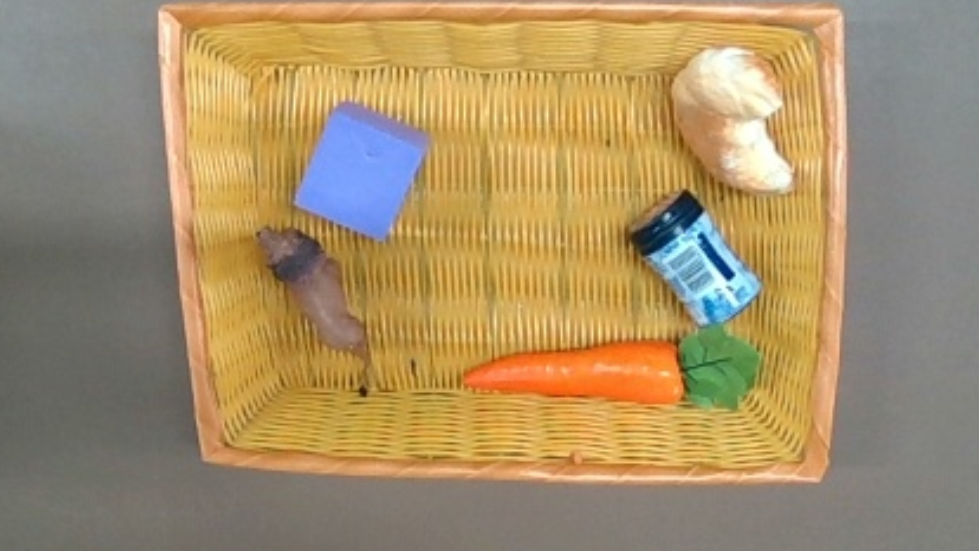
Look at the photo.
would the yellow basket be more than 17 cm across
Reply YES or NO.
YES
